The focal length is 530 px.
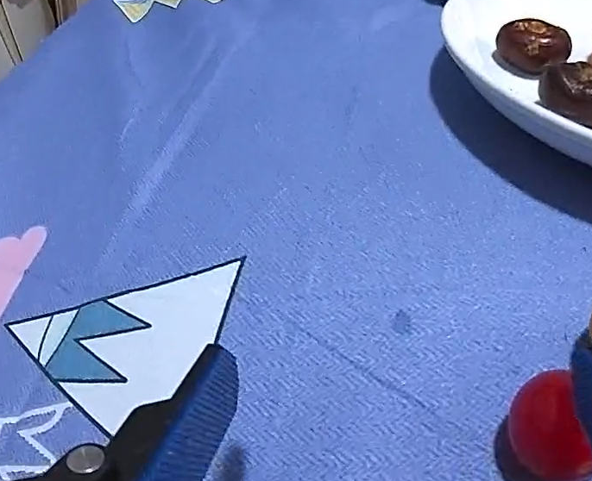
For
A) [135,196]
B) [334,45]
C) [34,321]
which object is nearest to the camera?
[34,321]

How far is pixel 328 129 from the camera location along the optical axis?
10.24 inches

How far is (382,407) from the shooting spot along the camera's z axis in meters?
0.15

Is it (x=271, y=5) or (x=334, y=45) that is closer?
(x=334, y=45)

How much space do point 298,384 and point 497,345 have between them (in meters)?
0.07

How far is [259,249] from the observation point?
211 mm

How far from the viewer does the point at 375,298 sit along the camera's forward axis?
0.18 meters

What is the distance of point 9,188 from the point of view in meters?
0.28

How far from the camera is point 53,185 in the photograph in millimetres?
277

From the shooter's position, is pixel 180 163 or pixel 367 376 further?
pixel 180 163

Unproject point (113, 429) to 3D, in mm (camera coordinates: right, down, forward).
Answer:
(-65, 64, 167)

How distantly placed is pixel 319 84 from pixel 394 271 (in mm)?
148

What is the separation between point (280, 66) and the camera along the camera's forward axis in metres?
0.32

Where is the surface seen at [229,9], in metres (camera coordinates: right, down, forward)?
(-0.061, -0.188, 0.409)

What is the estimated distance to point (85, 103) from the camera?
0.34 m

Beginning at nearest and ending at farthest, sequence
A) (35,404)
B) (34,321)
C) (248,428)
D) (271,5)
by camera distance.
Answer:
(248,428)
(35,404)
(34,321)
(271,5)

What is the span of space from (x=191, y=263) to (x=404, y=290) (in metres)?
0.09

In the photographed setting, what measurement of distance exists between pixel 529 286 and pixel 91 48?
394 mm

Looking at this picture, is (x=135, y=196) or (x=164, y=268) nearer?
(x=164, y=268)

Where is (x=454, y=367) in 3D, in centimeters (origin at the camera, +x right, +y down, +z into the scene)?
(4.8, 4.0, 15.8)

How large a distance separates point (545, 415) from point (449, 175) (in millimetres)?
128

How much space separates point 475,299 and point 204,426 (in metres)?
0.11

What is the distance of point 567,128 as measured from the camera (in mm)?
172
